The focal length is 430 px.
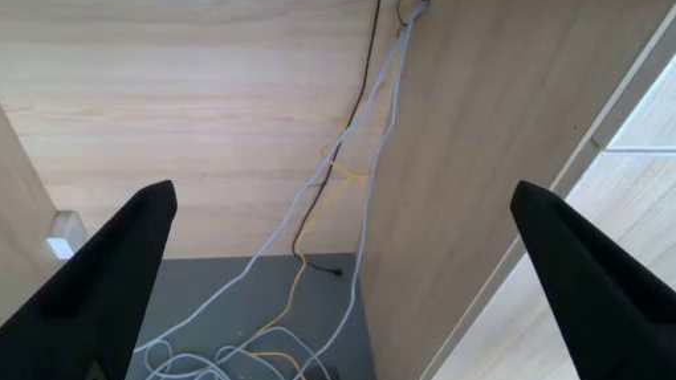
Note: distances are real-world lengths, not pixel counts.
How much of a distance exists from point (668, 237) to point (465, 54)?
299 millimetres

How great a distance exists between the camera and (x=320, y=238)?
1.124 m

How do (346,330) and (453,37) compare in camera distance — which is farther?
(346,330)

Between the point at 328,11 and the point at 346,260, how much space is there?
633mm

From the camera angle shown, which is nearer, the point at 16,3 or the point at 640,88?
the point at 640,88

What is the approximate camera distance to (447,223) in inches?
25.02

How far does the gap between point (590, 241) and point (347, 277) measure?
104.5cm

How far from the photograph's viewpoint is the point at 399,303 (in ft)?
2.730

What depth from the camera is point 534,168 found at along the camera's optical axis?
0.445 metres

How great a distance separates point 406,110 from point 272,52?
0.250m

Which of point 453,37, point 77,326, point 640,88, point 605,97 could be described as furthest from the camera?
point 453,37

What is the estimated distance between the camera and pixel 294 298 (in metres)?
1.074

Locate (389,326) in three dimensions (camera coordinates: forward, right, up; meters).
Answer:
(0.899, 0.103, -0.277)

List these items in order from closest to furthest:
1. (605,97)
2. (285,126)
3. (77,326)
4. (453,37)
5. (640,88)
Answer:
(77,326) → (640,88) → (605,97) → (453,37) → (285,126)

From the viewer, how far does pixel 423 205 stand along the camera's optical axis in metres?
0.721

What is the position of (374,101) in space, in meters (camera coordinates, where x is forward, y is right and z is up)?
(0.854, 0.068, 0.162)

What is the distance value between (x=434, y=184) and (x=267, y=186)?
42.7 centimetres

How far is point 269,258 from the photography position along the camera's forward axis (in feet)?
3.729

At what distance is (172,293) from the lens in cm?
105.5

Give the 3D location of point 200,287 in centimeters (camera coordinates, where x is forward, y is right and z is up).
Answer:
(107.0, -33.3, -24.1)

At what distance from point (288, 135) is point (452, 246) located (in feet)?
1.373

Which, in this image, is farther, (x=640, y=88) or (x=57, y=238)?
(x=57, y=238)

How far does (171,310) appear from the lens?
1026mm
